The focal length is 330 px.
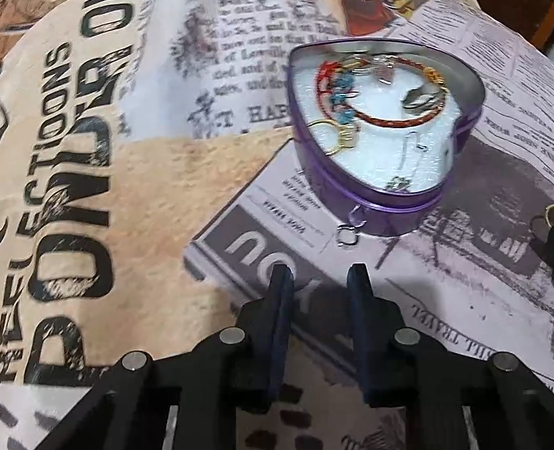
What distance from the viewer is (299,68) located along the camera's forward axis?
142mm

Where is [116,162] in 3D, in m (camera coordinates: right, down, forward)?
(-0.077, -0.027, 0.139)

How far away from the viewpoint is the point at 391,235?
134mm

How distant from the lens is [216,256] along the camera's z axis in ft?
0.442

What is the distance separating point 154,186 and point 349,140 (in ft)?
0.294

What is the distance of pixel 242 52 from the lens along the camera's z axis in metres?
0.172

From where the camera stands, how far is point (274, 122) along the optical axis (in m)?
0.168

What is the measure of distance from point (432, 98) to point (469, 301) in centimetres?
9.5

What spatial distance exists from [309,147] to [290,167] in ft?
0.092

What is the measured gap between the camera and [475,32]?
0.187 metres

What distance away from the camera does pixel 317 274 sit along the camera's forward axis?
0.130m

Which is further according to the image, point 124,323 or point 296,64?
point 296,64

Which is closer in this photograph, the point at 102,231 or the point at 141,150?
the point at 102,231

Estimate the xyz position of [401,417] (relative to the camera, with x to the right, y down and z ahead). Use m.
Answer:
(0.042, 0.072, 0.098)

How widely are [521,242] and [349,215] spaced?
8.3cm

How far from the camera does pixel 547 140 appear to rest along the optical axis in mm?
141

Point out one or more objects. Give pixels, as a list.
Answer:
- thin silver ring [347,233]
- red bangle [388,116]

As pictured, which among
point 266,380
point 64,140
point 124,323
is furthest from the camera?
point 64,140
